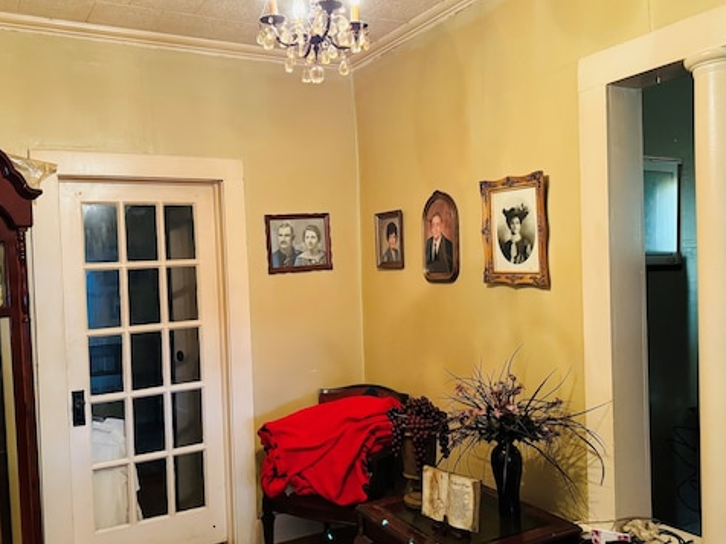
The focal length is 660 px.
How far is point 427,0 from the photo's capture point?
2.92 meters

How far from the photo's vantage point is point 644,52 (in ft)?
7.00

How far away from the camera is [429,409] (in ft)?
9.59

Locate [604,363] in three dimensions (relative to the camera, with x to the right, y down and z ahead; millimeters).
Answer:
(836, 316, 2310)

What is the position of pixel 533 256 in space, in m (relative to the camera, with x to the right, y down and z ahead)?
(0.66, -0.06, 2.60)

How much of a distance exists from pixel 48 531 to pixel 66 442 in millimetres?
402

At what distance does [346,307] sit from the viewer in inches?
149

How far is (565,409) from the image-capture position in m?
2.50

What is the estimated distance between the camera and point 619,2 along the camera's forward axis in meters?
2.22

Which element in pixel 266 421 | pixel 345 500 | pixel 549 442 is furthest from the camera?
pixel 266 421

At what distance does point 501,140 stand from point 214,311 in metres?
1.74

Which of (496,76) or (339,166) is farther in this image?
(339,166)

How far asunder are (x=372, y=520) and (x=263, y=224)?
1697mm

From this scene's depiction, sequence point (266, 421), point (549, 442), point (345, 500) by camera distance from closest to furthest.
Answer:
point (549, 442)
point (345, 500)
point (266, 421)

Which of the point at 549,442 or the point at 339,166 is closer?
the point at 549,442

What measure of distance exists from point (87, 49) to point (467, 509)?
2.65 metres

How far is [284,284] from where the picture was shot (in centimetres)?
360

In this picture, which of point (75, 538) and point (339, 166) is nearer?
point (75, 538)

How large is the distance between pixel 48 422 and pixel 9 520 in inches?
18.6

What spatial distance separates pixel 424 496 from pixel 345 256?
1668 mm

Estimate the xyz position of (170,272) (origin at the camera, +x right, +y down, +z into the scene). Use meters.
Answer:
(-1.01, 0.00, 3.43)

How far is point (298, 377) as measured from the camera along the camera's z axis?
3.64 meters

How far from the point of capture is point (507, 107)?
2.71 metres
